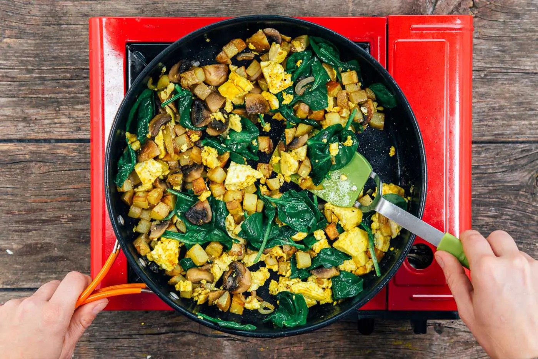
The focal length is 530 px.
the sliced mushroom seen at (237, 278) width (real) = 2.5 cm
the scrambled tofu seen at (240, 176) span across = 2.3 cm
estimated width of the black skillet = 27.7 cm
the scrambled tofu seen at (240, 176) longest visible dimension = 3.3 cm
